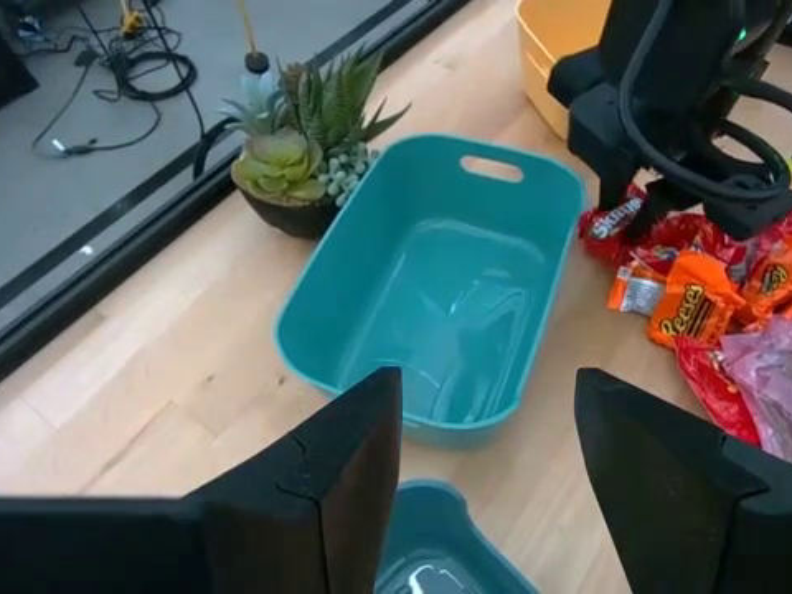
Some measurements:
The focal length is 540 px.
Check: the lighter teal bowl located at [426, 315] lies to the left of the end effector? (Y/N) Y.
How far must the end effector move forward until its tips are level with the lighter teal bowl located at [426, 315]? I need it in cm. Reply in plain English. Roughly 26.6 cm.
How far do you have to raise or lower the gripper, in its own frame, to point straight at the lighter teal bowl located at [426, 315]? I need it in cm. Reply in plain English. Move 8.7 cm down.
